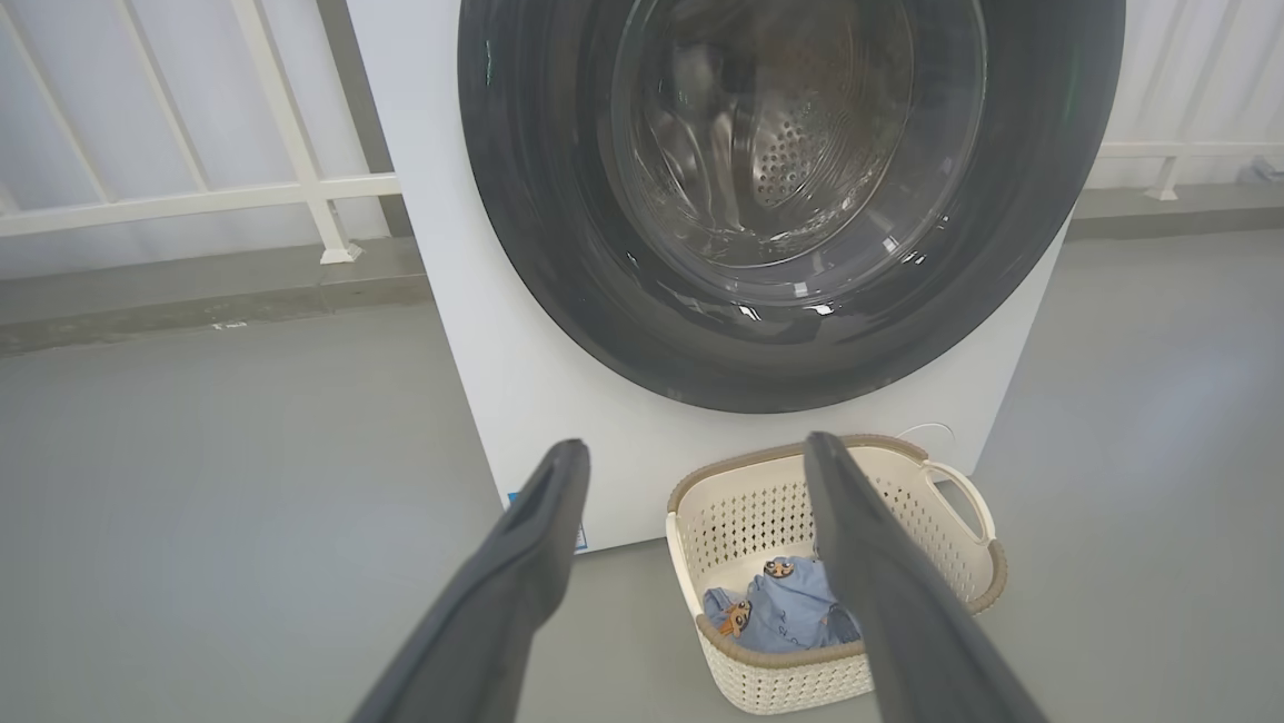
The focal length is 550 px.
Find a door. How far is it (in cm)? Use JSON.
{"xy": [523, 224], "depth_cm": 37.6}
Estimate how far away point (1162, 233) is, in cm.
144.1
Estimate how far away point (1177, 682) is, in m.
0.495
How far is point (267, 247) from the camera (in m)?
1.105
